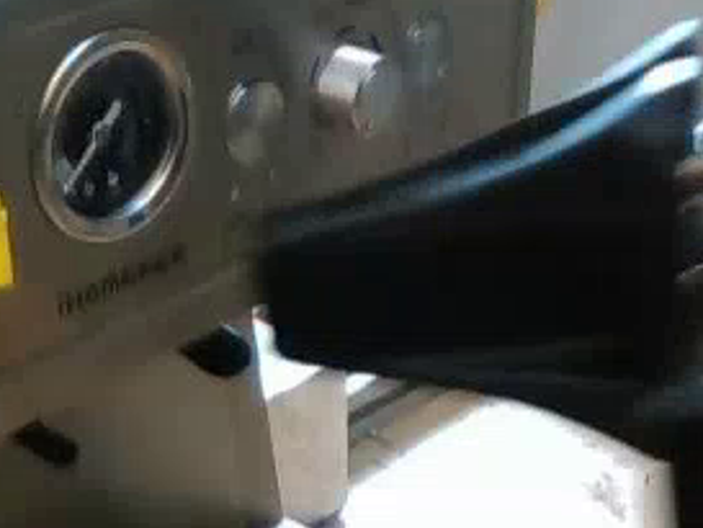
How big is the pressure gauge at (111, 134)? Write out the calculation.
Real span ≈ 4.4 cm
Edge pixels: (105, 241), (117, 33)
Apparent span = sqrt((117 - 105)^2 + (241 - 33)^2) = 208 px
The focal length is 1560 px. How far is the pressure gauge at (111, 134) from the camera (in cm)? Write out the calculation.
Depth = focal length * real span / apparent span = 1560 * 4.4 / 208 = 33.0 cm
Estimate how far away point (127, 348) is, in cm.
35.6
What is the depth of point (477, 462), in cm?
73.0
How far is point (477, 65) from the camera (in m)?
0.413
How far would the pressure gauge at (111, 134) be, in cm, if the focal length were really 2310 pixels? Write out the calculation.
Depth = focal length * real span / apparent span = 2310 * 4.4 / 208 = 48.9 cm
